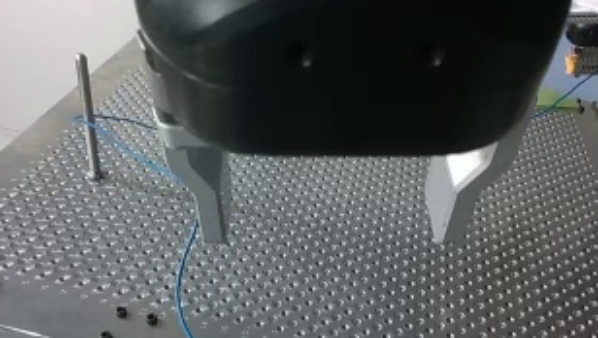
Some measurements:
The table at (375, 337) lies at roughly 55.6 cm from the camera.
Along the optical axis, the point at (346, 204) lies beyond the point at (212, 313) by 16.7 cm.
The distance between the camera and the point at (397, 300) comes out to 59.9 cm.
